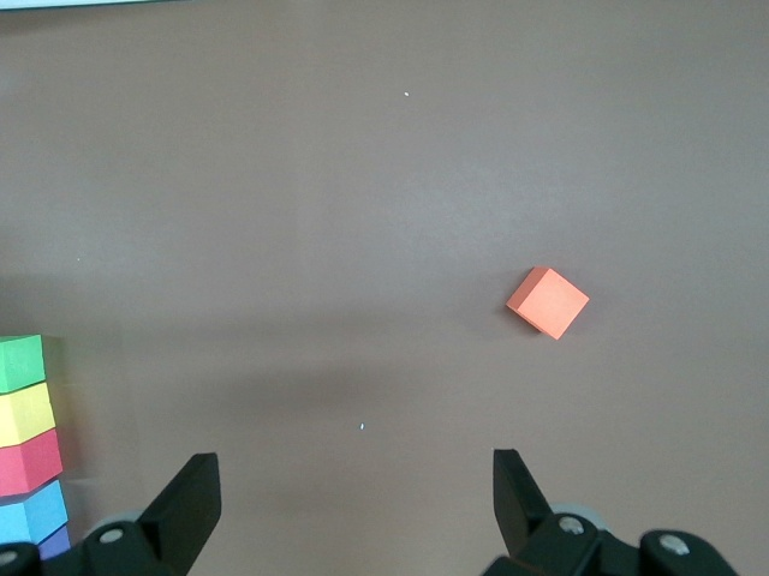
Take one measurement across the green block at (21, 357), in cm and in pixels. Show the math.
True size ≈ 6.3 cm
Edge pixels: (20, 336), (23, 386)
Size in pixels = √((23 - 20)² + (386 - 336)²) = 50 px
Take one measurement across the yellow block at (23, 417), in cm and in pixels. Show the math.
True size ≈ 6.3 cm
Edge pixels: (16, 391), (30, 438)
Size in pixels = √((30 - 16)² + (438 - 391)²) = 49 px
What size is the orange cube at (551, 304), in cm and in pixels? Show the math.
True size ≈ 7.1 cm
Edge pixels: (523, 282), (572, 320)
Size in pixels = √((572 - 523)² + (320 - 282)²) = 62 px
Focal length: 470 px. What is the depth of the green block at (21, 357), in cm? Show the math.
Distance = focal length × true size / size in pixels = 470 × 6.3 / 50 = 59.2 cm
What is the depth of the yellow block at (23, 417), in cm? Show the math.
Distance = focal length × true size / size in pixels = 470 × 6.3 / 49 = 60.4 cm
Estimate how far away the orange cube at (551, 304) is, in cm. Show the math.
Distance = focal length × true size / size in pixels = 470 × 7.1 / 62 = 53.8 cm
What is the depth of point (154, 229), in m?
0.60
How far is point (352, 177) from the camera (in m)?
0.59
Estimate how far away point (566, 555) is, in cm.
9.5
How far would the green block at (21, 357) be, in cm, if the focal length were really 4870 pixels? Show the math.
Distance = focal length × true size / size in pixels = 4870 × 6.3 / 50 = 613.6 cm
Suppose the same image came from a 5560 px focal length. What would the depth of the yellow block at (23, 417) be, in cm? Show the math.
Distance = focal length × true size / size in pixels = 5560 × 6.3 / 49 = 714.9 cm
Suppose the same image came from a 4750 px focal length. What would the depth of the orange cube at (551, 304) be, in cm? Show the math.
Distance = focal length × true size / size in pixels = 4750 × 7.1 / 62 = 544.0 cm
